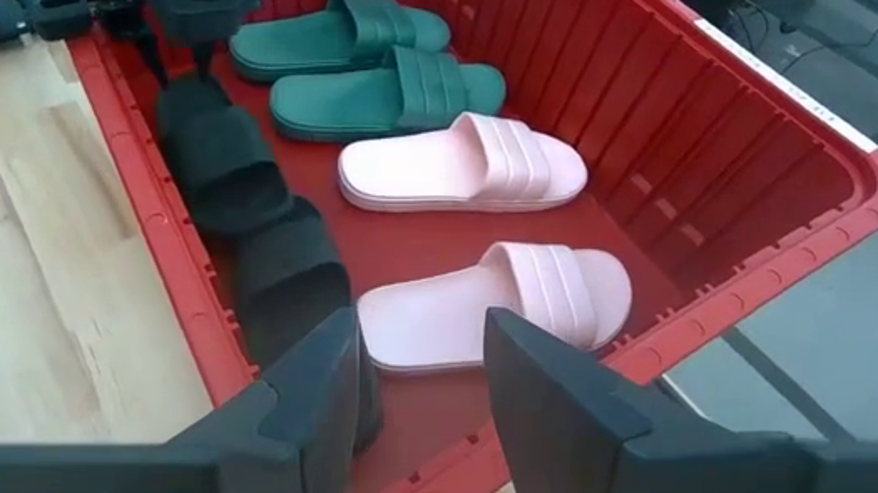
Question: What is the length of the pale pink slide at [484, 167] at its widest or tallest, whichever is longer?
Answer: 26 cm

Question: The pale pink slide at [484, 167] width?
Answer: 10 cm

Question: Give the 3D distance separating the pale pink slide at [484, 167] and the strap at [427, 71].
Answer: 13 cm

